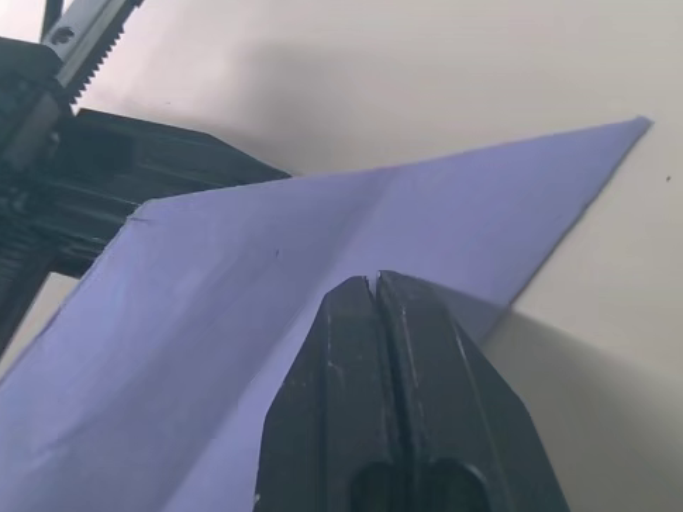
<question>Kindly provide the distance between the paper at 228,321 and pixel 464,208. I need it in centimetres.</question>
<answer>5.0 centimetres</answer>
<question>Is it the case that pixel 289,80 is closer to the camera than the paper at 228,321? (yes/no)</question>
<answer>no</answer>
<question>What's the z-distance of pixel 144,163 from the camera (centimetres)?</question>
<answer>12.6 centimetres</answer>
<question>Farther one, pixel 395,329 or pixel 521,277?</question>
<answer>pixel 521,277</answer>
